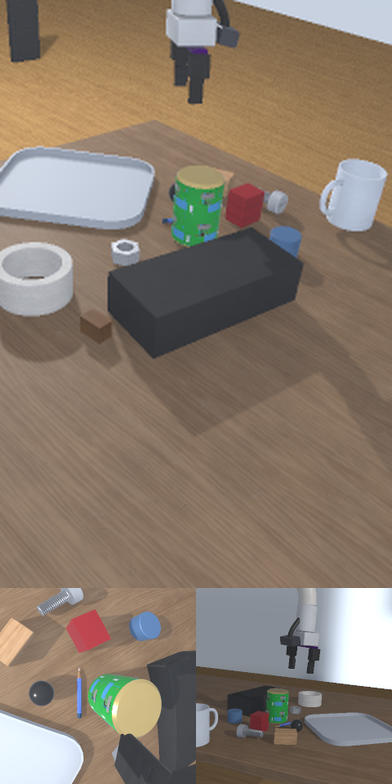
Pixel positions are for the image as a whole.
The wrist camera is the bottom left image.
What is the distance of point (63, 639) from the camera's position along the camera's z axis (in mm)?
259

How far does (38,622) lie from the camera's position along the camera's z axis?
0.242 metres

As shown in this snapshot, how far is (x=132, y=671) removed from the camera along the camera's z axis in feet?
1.010

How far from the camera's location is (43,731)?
263 mm

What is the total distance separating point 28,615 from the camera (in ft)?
0.770

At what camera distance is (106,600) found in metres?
0.277

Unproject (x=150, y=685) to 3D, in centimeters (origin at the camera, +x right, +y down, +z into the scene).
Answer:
(6.4, -0.2, 19.3)

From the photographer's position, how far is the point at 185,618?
0.347 meters

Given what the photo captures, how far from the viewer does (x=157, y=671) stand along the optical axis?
0.952 feet

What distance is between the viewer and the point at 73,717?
0.920 ft
